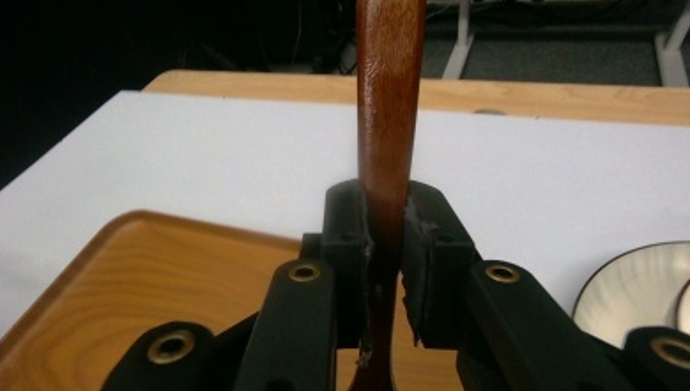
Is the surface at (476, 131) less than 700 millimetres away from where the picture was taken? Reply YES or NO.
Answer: YES.
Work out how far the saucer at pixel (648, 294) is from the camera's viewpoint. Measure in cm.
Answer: Roughly 24.3 centimetres.
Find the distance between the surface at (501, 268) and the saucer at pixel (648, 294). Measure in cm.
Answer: It's about 24.1 centimetres.
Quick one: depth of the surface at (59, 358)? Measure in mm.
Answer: The depth is 299 millimetres.
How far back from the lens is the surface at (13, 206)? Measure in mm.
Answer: Depth: 444 millimetres.
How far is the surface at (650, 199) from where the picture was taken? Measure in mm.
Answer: 317 millimetres, roughly.
